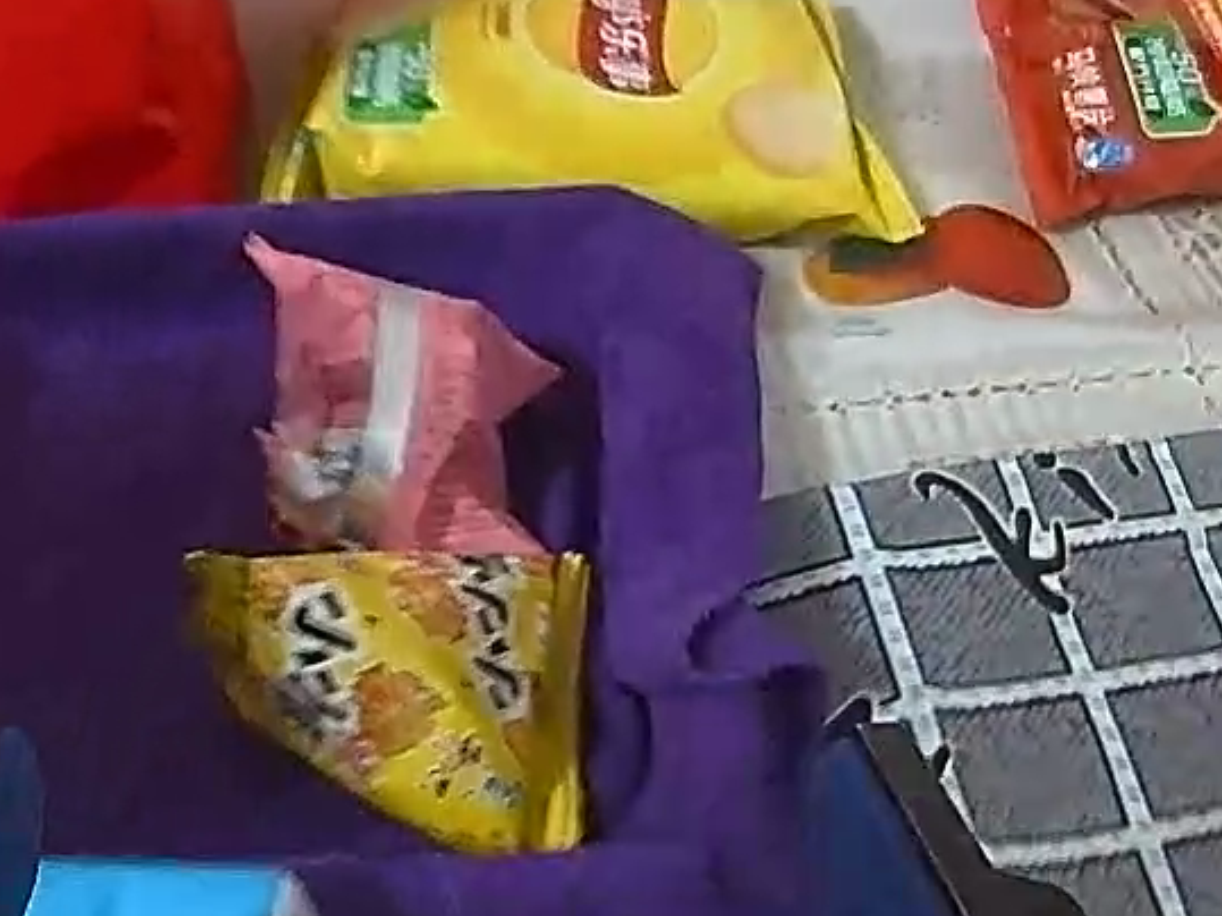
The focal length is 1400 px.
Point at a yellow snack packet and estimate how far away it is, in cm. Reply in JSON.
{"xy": [425, 683], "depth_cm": 24.6}
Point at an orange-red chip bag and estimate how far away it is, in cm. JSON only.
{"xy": [1193, 60], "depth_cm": 39.7}
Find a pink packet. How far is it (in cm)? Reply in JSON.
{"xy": [400, 386], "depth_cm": 29.7}
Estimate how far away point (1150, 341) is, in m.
0.362
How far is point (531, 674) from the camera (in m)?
0.265
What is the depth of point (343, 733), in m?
0.247
